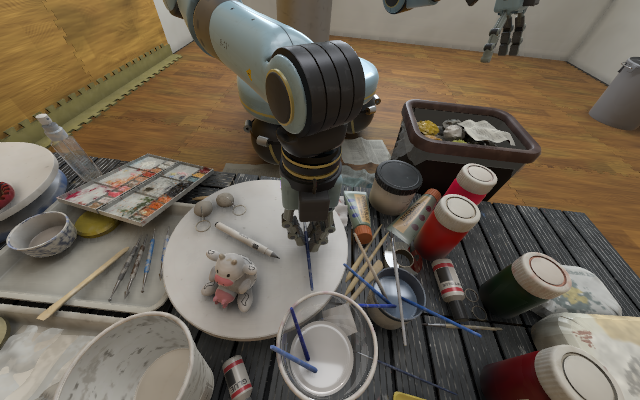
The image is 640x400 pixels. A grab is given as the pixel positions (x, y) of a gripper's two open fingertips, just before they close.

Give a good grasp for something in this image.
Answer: [[223, 190], [229, 217]]

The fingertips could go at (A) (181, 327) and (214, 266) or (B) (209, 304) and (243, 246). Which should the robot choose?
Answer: B

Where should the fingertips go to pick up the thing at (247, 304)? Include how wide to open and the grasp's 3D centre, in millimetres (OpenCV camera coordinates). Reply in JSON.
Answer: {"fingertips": [[201, 262], [257, 287]], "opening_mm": 86, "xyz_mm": [-119, 97, 312]}

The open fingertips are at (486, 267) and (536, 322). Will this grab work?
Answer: No

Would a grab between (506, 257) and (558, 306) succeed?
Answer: Yes

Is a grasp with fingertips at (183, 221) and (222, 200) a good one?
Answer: No

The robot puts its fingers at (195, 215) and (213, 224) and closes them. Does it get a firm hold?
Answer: No

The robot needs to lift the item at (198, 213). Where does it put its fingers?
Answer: [[194, 203], [212, 221]]

